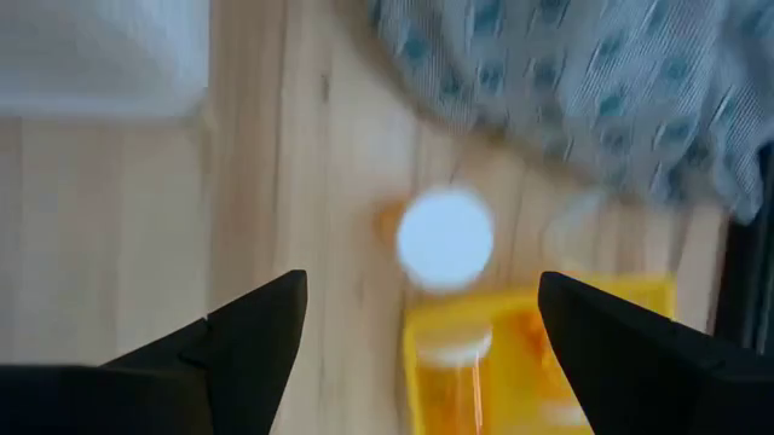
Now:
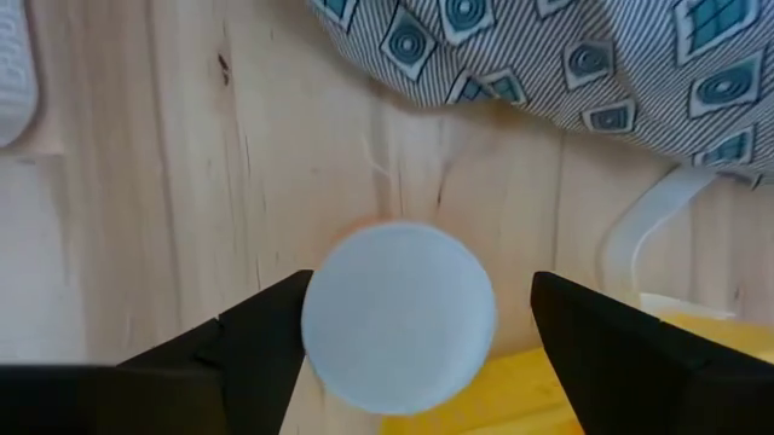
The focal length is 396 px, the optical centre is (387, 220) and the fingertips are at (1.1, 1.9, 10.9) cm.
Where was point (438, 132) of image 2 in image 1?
[453, 146]
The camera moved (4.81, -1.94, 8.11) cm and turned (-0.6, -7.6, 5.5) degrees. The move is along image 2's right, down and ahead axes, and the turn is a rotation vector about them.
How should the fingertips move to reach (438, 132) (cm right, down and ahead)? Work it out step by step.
In image 1: (453, 146)
Lens distortion: small
Corrected for the turn = (453, 146) rotated by (0.6, 7.6, -5.5) degrees = (501, 131)
Parallax in x = 501 - 438 = 63 px
Pixels from centre = 501 - 387 = 114 px
Depth = (focal length · move right - pixels from centre · move ahead) / parallax = (396 · 4.81 - 114 · 8.11) / 63 = (1904.76 - 924.54) / 63 = 980.22 / 63 = 15.6 cm
Right of the camera = (x - centre x) · depth / focal length = (438 - 387) · 15.6 / 396 = 2.0 cm
Down from the camera = (y - centre y) · depth / focal length = (132 - 220) · 15.6 / 396 = -3.5 cm
From the fingertips = (right, down, depth) - fingertips = (2.0, -3.5, 15.6) - (1.1, 1.9, 10.9) = (0.9, -5.4, 4.7) cm
Is that point where the fingertips would close? no
